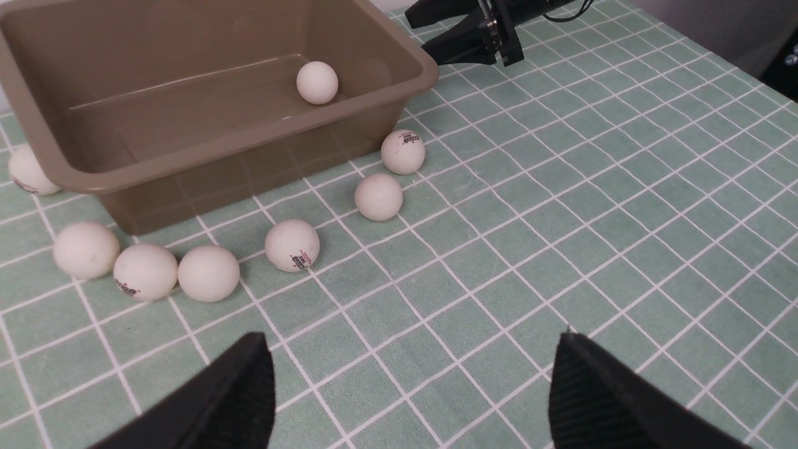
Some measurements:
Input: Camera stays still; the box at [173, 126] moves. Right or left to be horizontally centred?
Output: right
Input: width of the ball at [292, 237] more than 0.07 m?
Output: no
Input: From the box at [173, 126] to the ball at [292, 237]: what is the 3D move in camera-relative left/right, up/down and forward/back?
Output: right by 0.130 m, down by 0.101 m, back by 0.105 m
